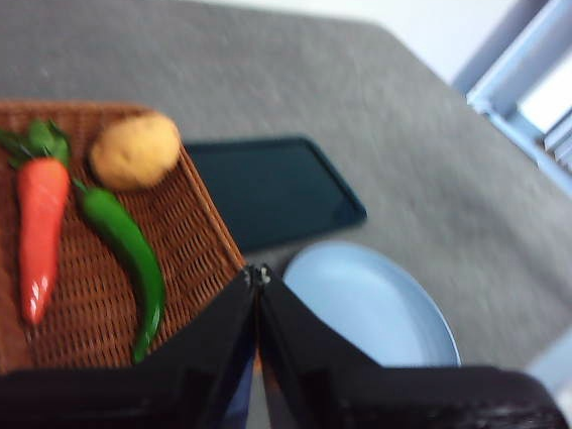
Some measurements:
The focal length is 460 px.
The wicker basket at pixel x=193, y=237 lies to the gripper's left.
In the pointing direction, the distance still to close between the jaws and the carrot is twenty-two centimetres.
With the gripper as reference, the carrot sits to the left.
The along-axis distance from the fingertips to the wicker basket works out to twenty-seven centimetres.
